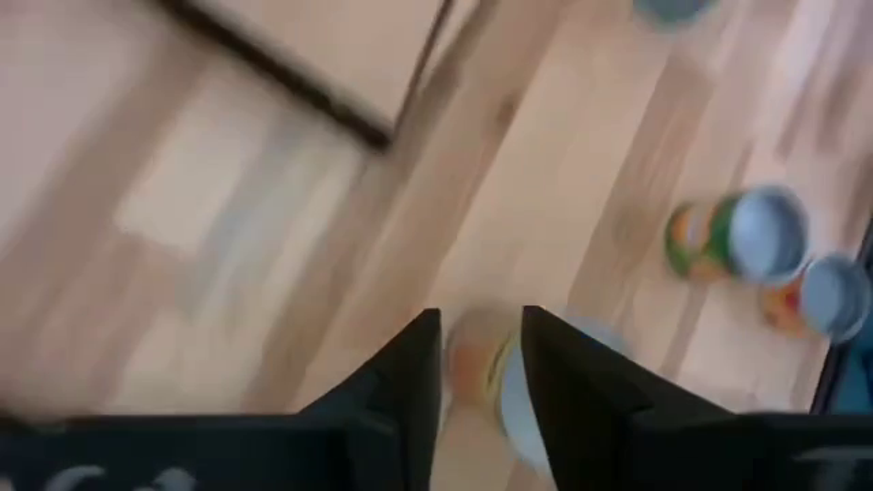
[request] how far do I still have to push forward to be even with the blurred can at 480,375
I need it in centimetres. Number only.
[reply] 14.3
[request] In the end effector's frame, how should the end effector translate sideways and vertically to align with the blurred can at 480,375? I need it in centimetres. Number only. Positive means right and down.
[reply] [1.5, 11.7]
